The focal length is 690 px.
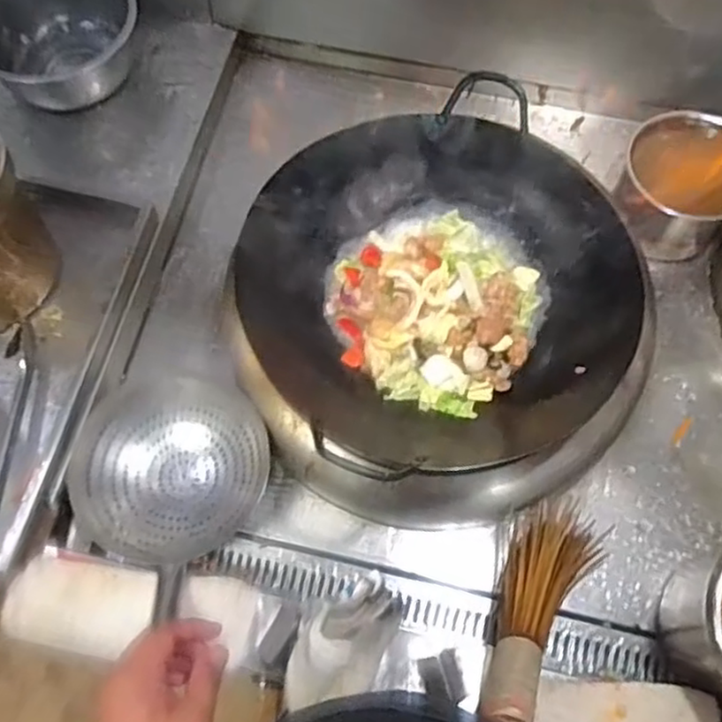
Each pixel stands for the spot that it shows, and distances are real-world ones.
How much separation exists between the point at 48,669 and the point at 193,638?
43.11 inches

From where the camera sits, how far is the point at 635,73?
1.065 m

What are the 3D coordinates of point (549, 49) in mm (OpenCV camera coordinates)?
(281, -464, 1070)

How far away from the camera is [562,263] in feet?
2.757

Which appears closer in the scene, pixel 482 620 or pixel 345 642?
pixel 345 642

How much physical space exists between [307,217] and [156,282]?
0.285m

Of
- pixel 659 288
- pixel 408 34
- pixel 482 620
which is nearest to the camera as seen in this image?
pixel 482 620

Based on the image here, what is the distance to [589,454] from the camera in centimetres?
83.5

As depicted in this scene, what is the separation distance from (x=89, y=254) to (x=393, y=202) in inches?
16.02

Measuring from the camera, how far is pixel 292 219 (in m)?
0.805

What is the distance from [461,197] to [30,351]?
58.4cm

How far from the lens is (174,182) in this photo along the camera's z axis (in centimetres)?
104.9

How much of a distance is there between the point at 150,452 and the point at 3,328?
0.827ft

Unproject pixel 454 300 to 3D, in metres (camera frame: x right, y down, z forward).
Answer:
(0.111, -0.072, 0.829)

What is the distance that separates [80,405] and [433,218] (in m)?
0.503

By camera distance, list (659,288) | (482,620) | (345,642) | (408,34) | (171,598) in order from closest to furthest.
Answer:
(345,642)
(171,598)
(482,620)
(659,288)
(408,34)

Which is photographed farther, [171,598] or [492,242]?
[492,242]

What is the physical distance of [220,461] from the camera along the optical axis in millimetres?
870

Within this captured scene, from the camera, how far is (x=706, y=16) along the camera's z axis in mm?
983

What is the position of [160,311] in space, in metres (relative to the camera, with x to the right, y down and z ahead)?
(-0.283, -0.069, 0.985)

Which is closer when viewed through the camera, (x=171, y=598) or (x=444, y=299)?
(x=171, y=598)

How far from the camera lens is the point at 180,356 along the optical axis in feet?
3.215

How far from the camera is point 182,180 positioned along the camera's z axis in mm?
1054
